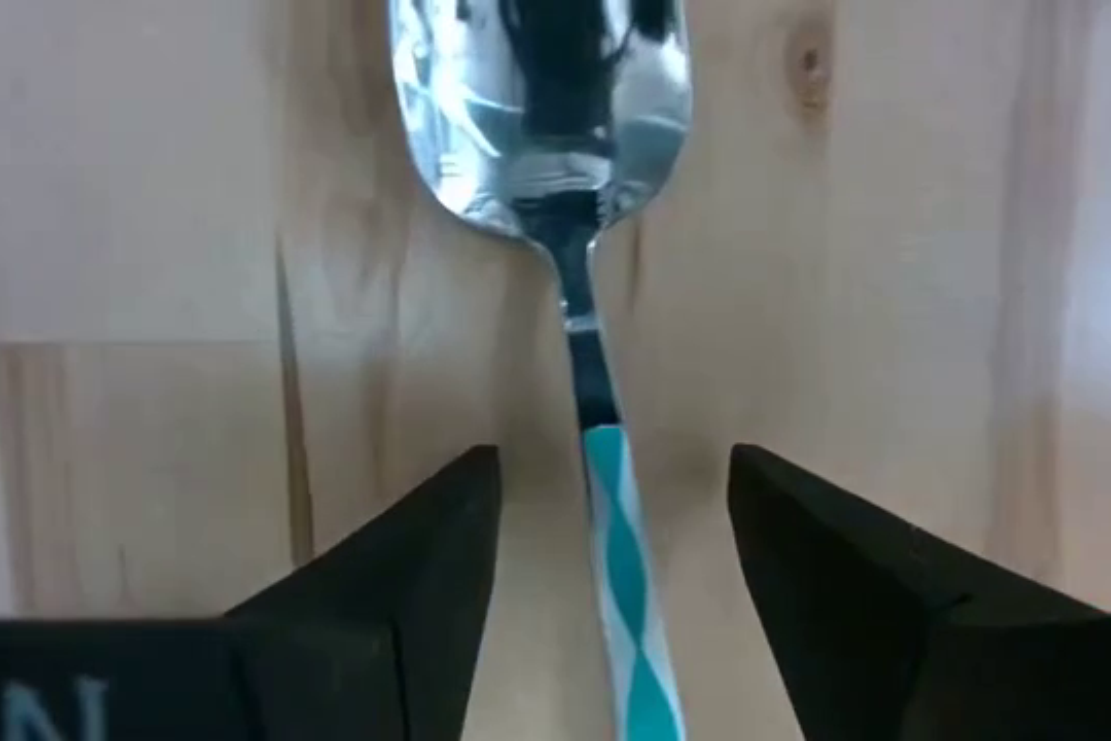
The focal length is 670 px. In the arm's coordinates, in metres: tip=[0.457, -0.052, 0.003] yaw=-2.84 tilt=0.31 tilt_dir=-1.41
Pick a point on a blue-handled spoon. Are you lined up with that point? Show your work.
Blue-handled spoon: at (575, 309)
Going straight down, the gripper lands at: (630, 477)
Gap right in the image: about -0.009 m
Gap up in the image: about 0.027 m
Image right, in the arm's axes = (cos(yaw), sin(yaw)) = (cos(-2.84), sin(-2.84)) = (-0.955, -0.297)
Image up, in the arm's axes = (-sin(yaw), cos(yaw)) = (0.297, -0.955)
Move = gap right * image right + gap up * image up = -0.009 * (-0.955, -0.297) + 0.027 * (0.297, -0.955) = (0.017, -0.023) m
Goal = tip + move = (0.457, -0.052) + (0.017, -0.023) = (0.474, -0.075) m
Distance to move = sqrt(0.017^2 + (-0.023)^2) = 0.029 m
Lined up (within 0.02 m)? 0.029 >= 0.02, so no
